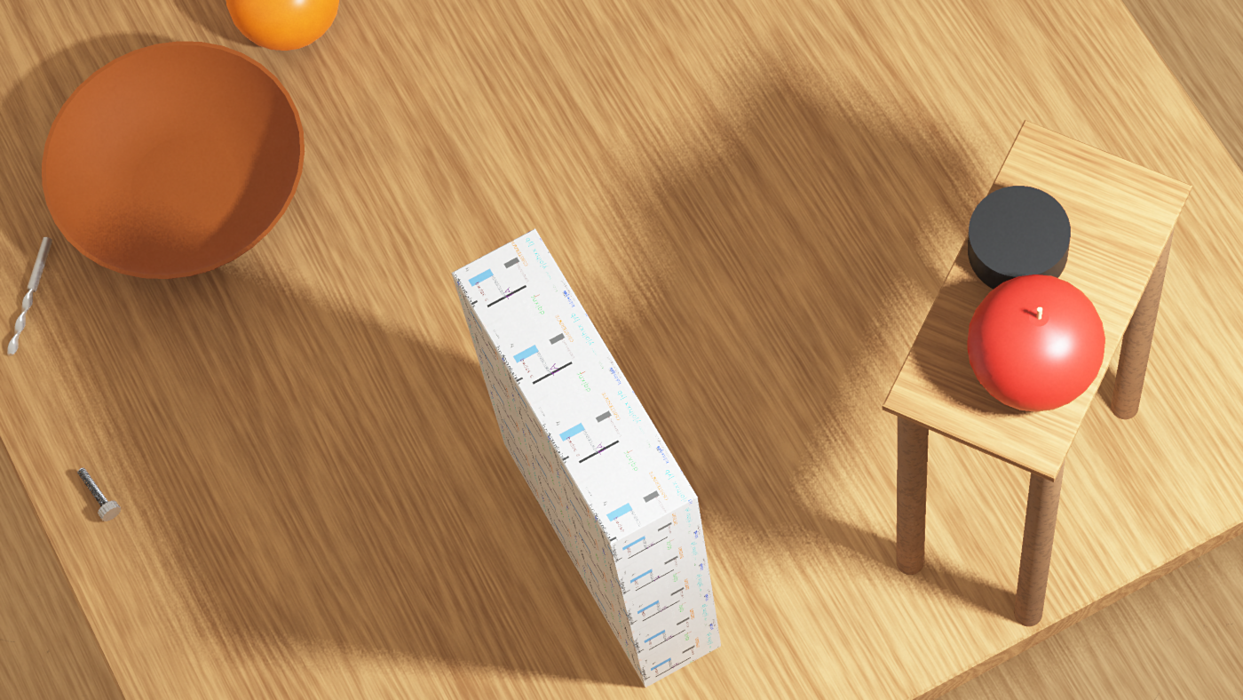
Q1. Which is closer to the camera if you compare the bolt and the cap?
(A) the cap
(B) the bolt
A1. A

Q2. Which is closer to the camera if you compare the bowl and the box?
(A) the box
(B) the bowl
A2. A

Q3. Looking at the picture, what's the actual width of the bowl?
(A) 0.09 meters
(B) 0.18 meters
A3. B

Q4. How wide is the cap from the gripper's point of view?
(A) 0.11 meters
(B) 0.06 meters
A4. B

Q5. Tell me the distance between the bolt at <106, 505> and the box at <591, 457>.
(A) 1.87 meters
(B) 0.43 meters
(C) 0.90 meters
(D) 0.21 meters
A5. B

